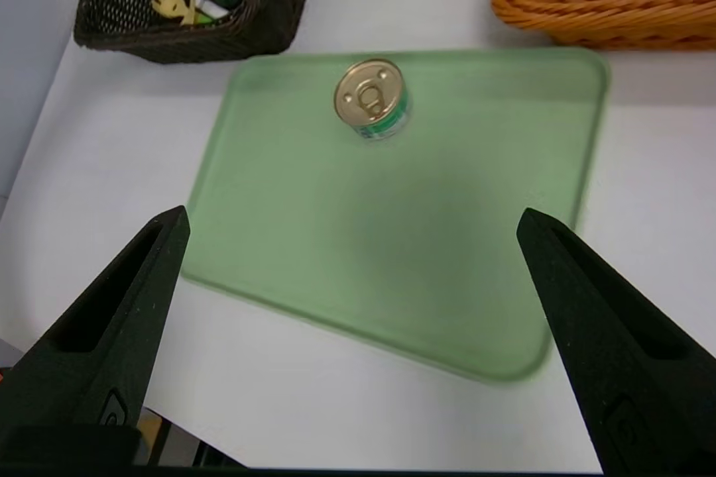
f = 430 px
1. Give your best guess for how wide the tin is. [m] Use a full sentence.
A grasp on the tin requires a jaw opening of about 0.06m.
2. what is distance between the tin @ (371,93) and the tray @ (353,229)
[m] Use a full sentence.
In the real scene, the tin @ (371,93) and the tray @ (353,229) are separated by 0.12m, point to point.
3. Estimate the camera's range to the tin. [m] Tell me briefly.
Along the camera's viewing axis, the tin is 0.38m out.
